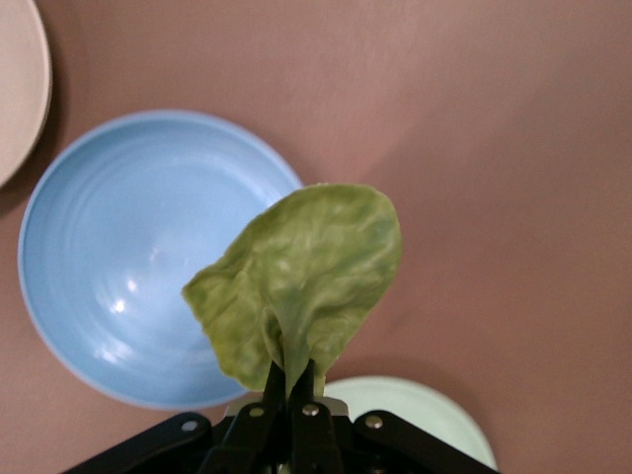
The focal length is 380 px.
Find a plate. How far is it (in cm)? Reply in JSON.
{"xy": [148, 197], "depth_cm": 26.6}
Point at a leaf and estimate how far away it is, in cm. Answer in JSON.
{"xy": [292, 288], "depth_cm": 14.7}
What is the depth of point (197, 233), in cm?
27.2
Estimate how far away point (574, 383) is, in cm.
30.5
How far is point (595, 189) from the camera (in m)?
0.288
